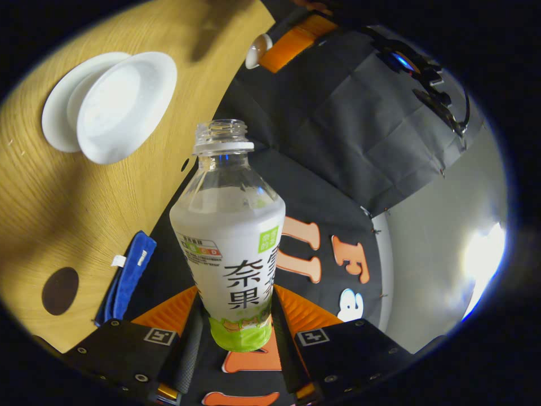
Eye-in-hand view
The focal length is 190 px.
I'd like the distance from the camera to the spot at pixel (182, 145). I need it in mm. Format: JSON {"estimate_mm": 417}
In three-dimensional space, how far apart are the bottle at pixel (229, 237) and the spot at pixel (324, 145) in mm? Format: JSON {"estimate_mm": 985}
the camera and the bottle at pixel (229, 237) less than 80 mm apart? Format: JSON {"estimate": true}
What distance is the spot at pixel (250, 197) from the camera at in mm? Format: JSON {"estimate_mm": 74}
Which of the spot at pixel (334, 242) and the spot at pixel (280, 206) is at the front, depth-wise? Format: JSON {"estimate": "spot at pixel (280, 206)"}
